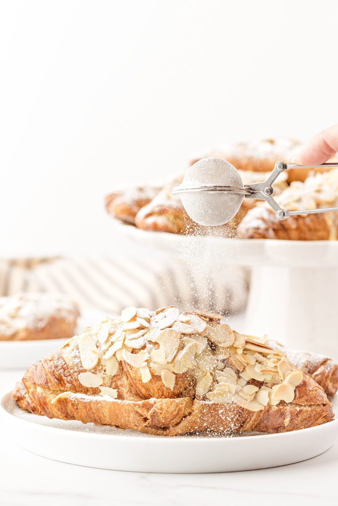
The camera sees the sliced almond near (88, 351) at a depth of 18 inches.
